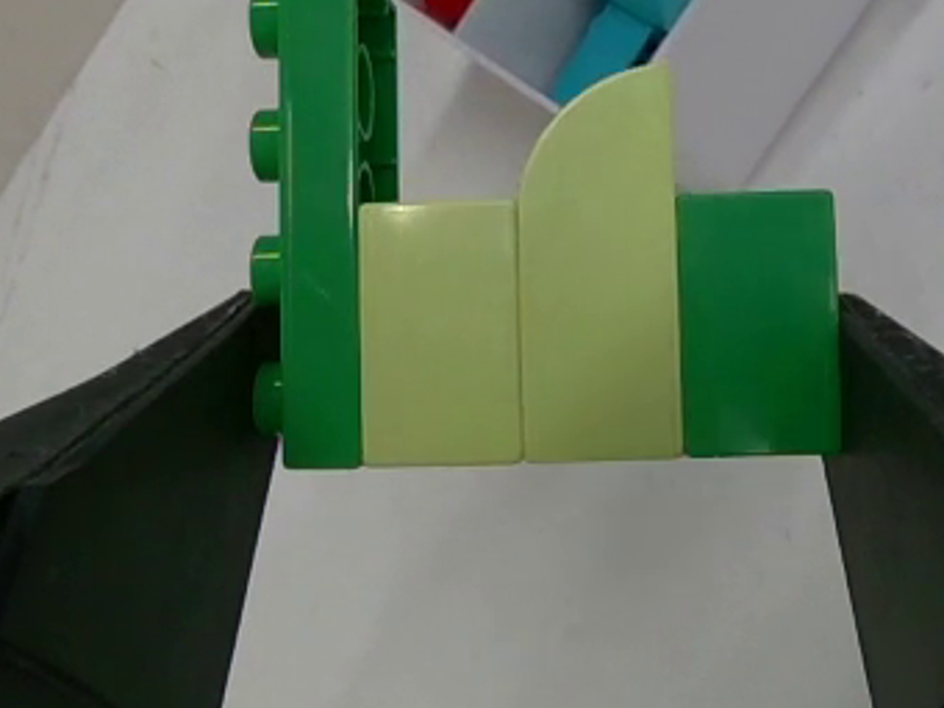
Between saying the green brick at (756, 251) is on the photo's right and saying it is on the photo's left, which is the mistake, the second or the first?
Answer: the second
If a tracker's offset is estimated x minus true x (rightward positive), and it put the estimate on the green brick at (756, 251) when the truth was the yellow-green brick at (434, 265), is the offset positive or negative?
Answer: positive
